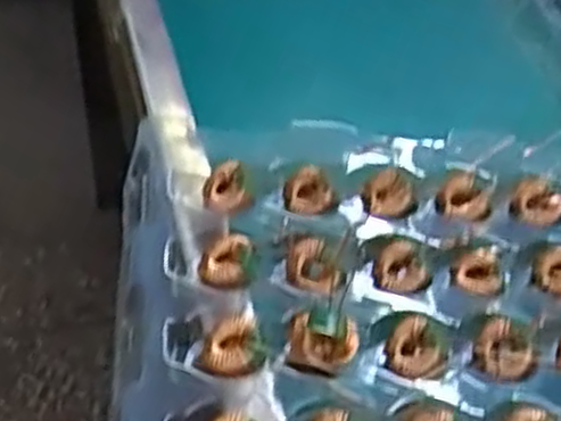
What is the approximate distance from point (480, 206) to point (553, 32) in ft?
0.51

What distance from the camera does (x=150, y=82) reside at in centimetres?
39.7

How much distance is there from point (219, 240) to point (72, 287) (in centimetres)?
92.9

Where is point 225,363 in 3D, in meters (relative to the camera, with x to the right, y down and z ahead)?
(-0.018, 0.050, 0.278)

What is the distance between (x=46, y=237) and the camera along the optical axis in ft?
4.30

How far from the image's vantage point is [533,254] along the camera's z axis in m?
0.33

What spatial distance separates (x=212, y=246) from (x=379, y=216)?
2.68 inches

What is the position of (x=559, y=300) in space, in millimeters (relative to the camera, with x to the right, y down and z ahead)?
(104, 34, 315)

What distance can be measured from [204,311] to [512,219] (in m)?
0.13

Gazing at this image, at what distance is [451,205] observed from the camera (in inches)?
13.40

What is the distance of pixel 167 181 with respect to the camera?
13.32 inches

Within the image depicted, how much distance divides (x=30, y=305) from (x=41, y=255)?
3.90 inches

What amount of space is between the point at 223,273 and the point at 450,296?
0.08 metres

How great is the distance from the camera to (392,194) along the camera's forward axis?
13.17 inches

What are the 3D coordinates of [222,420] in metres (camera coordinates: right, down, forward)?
(-0.018, 0.065, 0.261)

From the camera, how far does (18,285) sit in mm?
1195

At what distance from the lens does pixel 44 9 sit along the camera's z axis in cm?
166.8

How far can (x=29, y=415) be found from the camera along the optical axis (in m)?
1.08
